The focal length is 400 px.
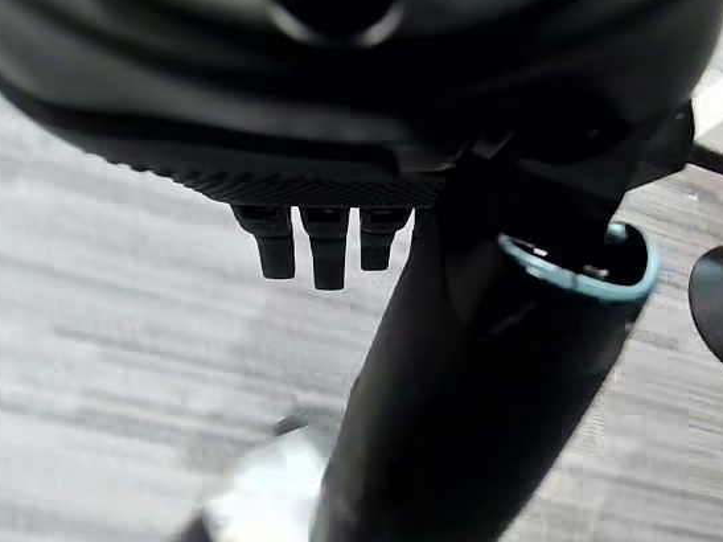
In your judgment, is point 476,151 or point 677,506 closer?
point 476,151

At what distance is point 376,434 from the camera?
3.30 inches

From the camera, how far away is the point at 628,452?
597 mm

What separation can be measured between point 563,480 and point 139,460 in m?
0.582

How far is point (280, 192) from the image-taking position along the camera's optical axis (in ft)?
0.265

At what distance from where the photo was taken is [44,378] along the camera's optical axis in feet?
1.648

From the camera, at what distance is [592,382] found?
0.221 feet

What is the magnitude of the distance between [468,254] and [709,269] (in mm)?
837

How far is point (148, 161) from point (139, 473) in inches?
22.00

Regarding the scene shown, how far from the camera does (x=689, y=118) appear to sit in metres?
0.066

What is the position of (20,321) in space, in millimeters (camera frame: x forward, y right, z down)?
(511, -429, 65)

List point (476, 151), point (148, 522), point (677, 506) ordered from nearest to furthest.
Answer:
point (476, 151)
point (148, 522)
point (677, 506)

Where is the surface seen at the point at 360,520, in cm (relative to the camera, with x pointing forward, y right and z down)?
(9.2, 0.0, 5.8)

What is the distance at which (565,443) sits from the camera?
0.074 metres

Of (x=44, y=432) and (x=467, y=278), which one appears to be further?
(x=44, y=432)

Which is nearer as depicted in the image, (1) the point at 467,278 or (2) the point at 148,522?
(1) the point at 467,278

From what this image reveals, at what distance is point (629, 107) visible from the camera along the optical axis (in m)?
0.056

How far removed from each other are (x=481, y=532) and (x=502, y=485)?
0.54 inches

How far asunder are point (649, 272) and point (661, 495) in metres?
0.755

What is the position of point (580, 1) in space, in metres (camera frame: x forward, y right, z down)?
(0.044, 0.024, -0.029)

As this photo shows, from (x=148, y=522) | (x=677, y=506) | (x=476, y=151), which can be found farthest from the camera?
(x=677, y=506)

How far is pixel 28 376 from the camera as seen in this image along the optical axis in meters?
0.500

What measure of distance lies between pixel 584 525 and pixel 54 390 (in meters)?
0.742
